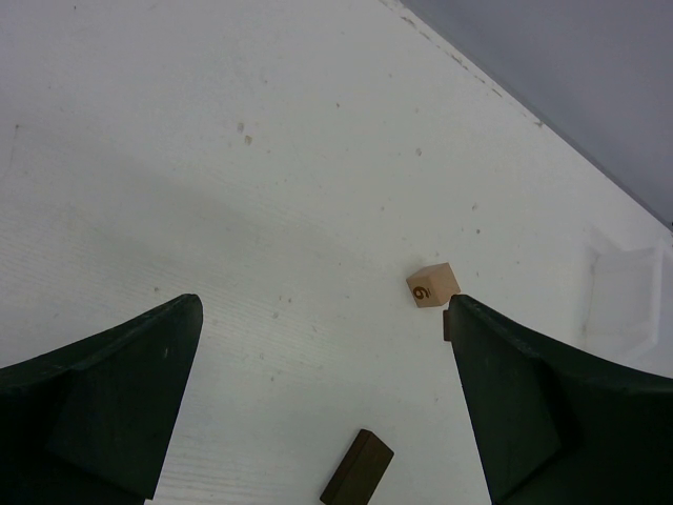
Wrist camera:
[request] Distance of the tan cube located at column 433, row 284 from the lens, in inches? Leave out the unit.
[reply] 14
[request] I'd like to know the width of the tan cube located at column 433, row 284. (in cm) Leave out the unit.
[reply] 4
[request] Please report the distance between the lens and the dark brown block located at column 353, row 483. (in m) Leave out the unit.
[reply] 0.30
